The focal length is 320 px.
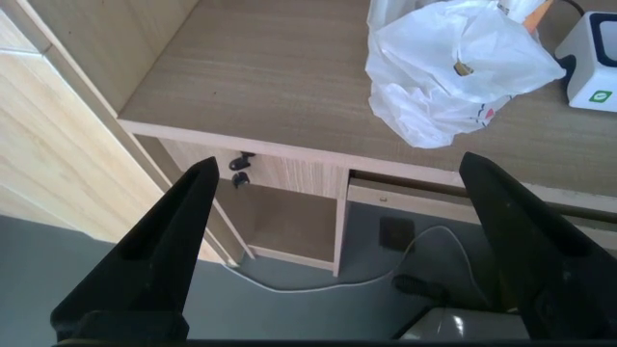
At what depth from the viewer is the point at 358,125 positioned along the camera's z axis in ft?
1.31

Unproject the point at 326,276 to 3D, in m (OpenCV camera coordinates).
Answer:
(0.056, 0.300, 0.985)

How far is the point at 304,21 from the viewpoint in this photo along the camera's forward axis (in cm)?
52.1

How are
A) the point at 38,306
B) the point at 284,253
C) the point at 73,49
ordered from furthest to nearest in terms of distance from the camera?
the point at 38,306, the point at 284,253, the point at 73,49

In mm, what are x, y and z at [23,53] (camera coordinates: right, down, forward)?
(-298, -134, 325)

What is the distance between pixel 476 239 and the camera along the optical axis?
1.02 meters

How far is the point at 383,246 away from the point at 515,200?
964 millimetres

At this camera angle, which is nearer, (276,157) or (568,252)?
(568,252)

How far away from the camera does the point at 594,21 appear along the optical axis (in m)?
0.39

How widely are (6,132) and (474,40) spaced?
0.66 m

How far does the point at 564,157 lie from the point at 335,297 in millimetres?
733

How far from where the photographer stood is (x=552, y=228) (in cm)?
8.7

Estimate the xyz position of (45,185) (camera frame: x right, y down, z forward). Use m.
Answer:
(-0.553, 0.010, 0.654)

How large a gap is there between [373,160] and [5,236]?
142.4cm

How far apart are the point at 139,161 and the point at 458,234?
95.4 centimetres

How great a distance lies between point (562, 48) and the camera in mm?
421

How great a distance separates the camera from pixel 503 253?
3.93 inches

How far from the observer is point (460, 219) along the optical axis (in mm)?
495

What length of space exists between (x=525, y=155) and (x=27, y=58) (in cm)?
57.1

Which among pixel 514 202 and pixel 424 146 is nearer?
pixel 514 202

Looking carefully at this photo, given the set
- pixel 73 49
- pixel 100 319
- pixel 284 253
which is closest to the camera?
pixel 100 319

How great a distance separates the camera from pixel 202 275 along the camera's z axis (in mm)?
1000

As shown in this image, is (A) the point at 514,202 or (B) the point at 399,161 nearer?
(A) the point at 514,202
